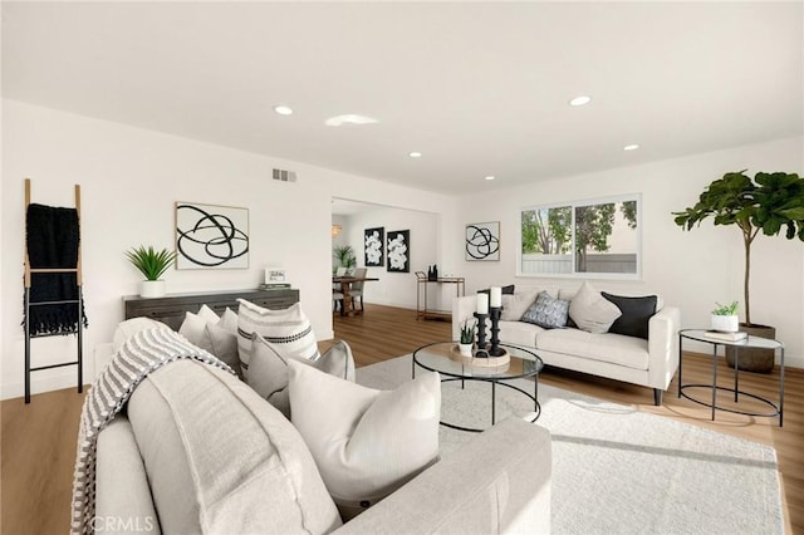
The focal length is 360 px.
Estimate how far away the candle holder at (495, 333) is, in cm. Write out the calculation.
Opposite edges: (495, 307), (497, 356)
True size ≈ 35.5 cm
Apparent size = √((497 - 495)² + (356 - 307)²) = 49 px
Distance = focal length · true size / apparent size = 360 · 35.5 / 49 = 260.8 cm
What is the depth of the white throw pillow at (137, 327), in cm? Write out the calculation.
Opposite edges: (112, 348), (165, 324)
True size ≈ 30.2 cm
Apparent size = √((165 - 112)² + (348 - 324)²) = 58 px
Distance = focal length · true size / apparent size = 360 · 30.2 / 58 = 187.4 cm
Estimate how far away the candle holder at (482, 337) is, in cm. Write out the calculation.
Opposite edges: (481, 313), (482, 357)
True size ≈ 31.3 cm
Apparent size = √((482 - 481)² + (357 - 313)²) = 44 px
Distance = focal length · true size / apparent size = 360 · 31.3 / 44 = 256.1 cm
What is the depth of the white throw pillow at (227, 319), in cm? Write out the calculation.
Opposite edges: (219, 319), (237, 332)
True size ≈ 12.2 cm
Apparent size = √((237 - 219)² + (332 - 319)²) = 22 px
Distance = focal length · true size / apparent size = 360 · 12.2 / 22 = 199.6 cm
